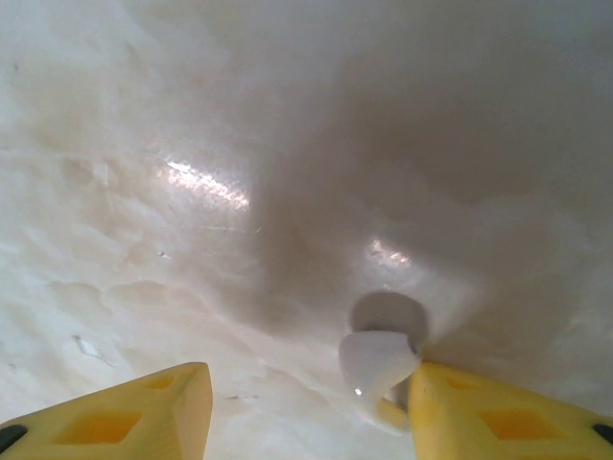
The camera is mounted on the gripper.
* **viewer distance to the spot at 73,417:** 6.7 centimetres.
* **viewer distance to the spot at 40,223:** 10.8 centimetres.
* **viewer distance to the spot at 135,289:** 10.9 centimetres.
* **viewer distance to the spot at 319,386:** 10.5 centimetres.
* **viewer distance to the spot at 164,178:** 8.6 centimetres.
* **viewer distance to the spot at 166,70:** 7.3 centimetres.
